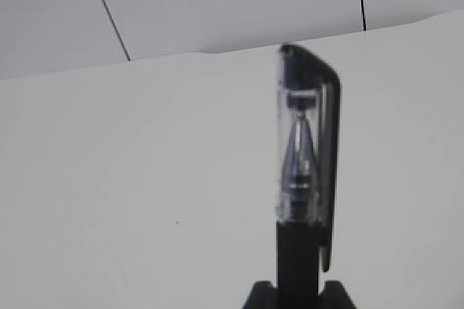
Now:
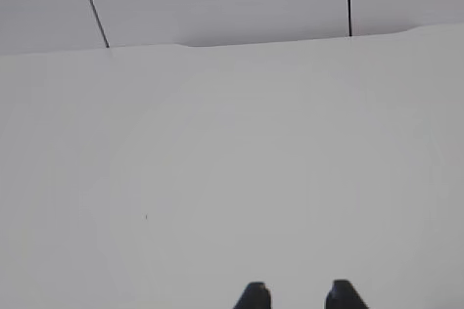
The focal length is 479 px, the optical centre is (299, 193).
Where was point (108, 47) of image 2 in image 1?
[129, 60]
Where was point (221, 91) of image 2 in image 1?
[241, 94]
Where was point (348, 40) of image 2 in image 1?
[361, 35]
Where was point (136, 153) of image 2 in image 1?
[163, 160]
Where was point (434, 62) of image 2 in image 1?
[450, 49]
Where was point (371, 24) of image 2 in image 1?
[384, 15]
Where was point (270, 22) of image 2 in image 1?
[284, 22]
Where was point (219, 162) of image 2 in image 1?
[243, 165]
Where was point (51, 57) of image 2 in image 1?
[76, 73]
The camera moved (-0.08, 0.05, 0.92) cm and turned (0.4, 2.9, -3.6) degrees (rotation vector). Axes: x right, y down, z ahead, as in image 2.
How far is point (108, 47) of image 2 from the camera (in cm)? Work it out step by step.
Match in image 1: (129, 60)
Lens distortion: small
With the camera's turn undone = (129, 60) rotated by (-0.4, -2.9, 3.6) degrees = (110, 50)
Disparity in y = 50 - 47 = 3 px, too small to triangulate
Estimated depth ≈ 79.6 cm
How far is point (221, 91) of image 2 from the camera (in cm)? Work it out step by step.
Match in image 1: (241, 94)
Lens distortion: small
With the camera's turn undone = (241, 94) rotated by (-0.4, -2.9, 3.6) degrees = (223, 93)
Disparity in x = 223 - 221 = 2 px, too small to triangulate
Estimated depth ≈ 62.3 cm
